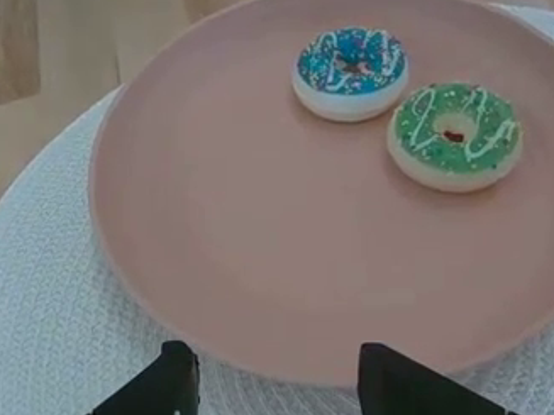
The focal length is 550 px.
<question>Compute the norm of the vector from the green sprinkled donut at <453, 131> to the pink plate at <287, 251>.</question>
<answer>0.081m</answer>
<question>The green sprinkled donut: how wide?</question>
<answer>0.048m</answer>
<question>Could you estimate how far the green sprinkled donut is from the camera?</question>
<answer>0.214m</answer>
